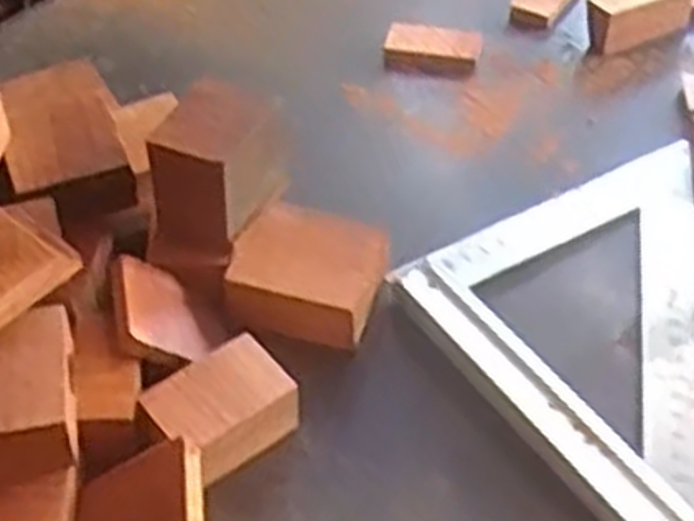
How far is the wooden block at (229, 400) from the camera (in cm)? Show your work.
Edge pixels: (155, 436), (275, 360)
Real size ≈ 5.7 cm
Apparent size = sqrt((275 - 155)^2 + (436 - 360)^2) = 142 px
Focal length ≈ 1130 px
Distance from the camera = focal length * real size / apparent size = 1130 * 5.7 / 142 = 45.4 cm
